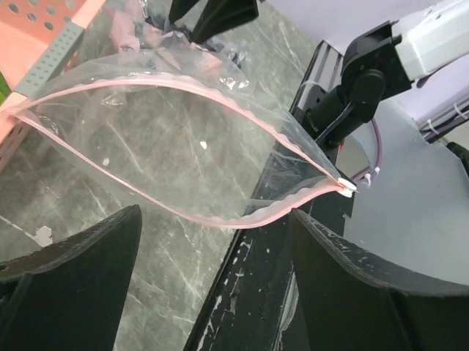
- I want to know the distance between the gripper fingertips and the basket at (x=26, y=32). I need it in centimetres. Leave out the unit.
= 27.8
